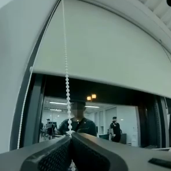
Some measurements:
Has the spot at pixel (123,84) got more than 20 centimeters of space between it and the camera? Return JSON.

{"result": true}

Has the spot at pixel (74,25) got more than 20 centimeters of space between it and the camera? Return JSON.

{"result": true}

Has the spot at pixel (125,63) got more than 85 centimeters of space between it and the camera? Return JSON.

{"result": false}

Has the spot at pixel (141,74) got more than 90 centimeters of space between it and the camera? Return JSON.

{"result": false}

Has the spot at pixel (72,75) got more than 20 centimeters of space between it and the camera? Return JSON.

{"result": true}

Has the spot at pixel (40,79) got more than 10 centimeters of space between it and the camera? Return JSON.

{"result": true}

